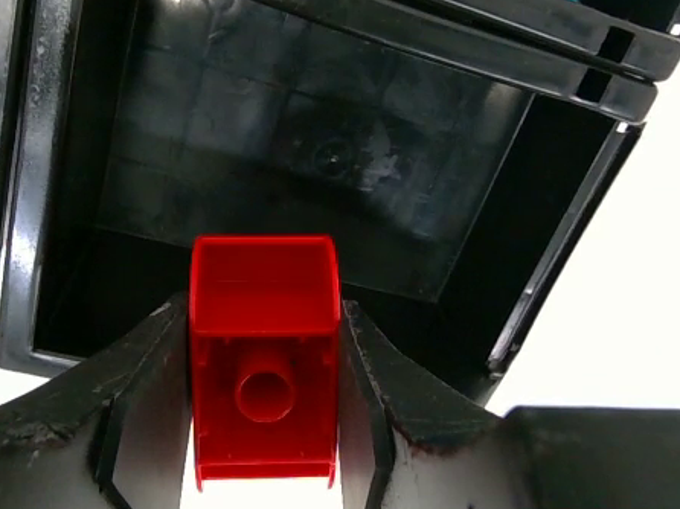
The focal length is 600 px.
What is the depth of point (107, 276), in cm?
19.8
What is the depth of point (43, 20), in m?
0.12
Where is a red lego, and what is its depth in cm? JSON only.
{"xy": [264, 311], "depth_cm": 13.5}
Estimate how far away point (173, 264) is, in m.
0.22
